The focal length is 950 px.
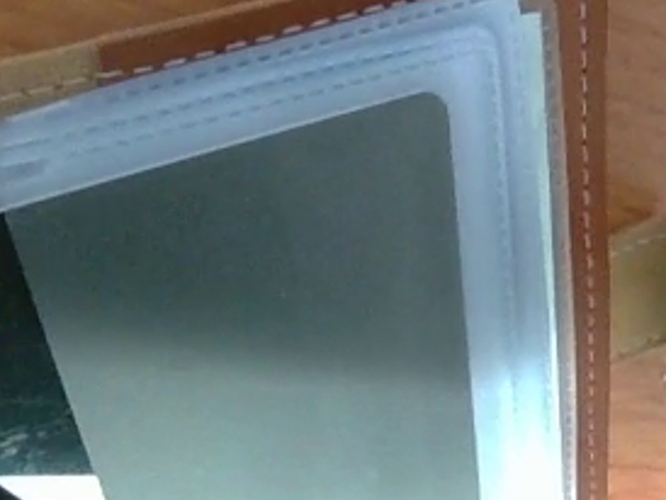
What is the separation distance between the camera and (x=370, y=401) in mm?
105

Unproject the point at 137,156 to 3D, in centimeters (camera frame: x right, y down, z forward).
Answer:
(-1.7, -0.8, 8.7)

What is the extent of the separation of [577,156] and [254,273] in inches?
1.98

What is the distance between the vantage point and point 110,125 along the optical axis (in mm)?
86

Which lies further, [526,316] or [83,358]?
[526,316]

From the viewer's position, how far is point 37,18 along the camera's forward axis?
0.092 m

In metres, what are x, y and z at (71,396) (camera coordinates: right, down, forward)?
(-0.024, 0.014, 0.089)

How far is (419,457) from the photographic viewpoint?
0.111 m

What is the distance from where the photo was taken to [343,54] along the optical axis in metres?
0.094

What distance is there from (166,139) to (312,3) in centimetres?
2.5

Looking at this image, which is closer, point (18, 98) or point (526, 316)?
point (18, 98)

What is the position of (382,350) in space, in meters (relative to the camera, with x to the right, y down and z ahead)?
(0.006, 0.011, 0.104)

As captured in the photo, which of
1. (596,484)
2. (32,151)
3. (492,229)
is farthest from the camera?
(596,484)

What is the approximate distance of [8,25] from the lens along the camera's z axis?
0.298 feet

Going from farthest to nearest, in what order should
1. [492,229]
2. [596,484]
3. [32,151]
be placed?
[596,484], [492,229], [32,151]

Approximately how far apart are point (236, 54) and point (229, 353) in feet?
0.093

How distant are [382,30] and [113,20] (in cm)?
2.6

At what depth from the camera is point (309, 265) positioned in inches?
3.79

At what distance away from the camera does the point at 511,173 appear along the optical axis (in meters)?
0.107

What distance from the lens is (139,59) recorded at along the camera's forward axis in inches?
3.73

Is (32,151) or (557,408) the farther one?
(557,408)

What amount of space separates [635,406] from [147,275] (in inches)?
3.49
